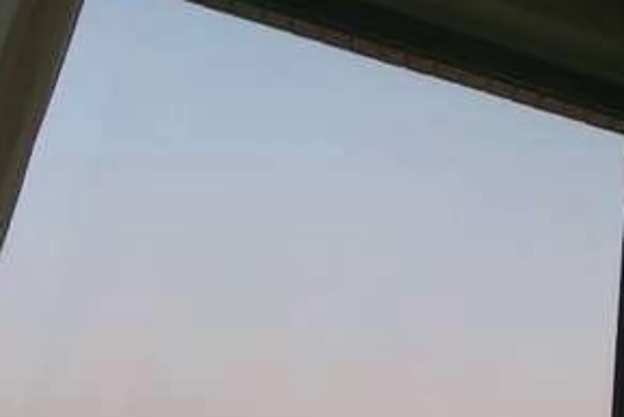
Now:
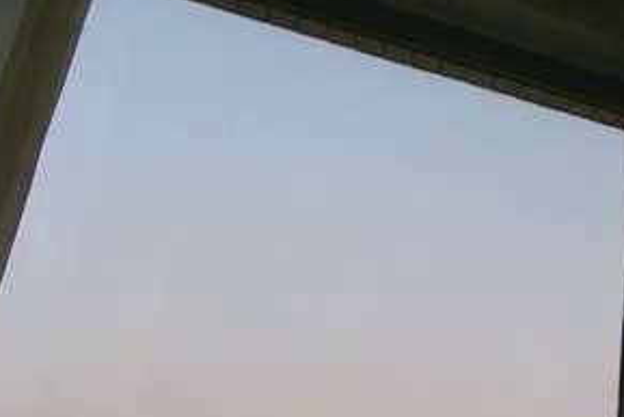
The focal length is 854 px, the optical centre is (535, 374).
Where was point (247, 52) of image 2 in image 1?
[241, 53]
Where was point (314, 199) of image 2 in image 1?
[308, 200]
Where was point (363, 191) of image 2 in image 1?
[358, 192]
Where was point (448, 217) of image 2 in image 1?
[442, 218]
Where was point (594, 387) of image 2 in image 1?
[588, 390]
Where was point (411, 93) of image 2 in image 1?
[406, 95]
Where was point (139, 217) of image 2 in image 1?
[132, 217]
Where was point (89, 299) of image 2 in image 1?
[81, 299]
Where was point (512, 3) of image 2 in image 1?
[508, 5]
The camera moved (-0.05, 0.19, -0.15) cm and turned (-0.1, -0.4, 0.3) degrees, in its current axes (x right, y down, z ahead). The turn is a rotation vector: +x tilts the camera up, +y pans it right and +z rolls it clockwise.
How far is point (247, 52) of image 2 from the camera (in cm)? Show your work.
Same point in image 1: (241, 53)
Lens distortion: small
Corrected for the turn = (241, 53) rotated by (0.1, 0.4, -0.3) degrees = (246, 54)
Disparity in y = 54 - 52 = 2 px, too small to triangulate
Depth ~ 112.1 cm
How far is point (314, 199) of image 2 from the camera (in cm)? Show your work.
Same point in image 1: (308, 200)
Lens distortion: small
Corrected for the turn = (308, 200) rotated by (0.1, 0.4, -0.3) degrees = (313, 200)
Disparity in x = 313 - 314 = -1 px, too small to triangulate
Depth ~ 109.9 cm
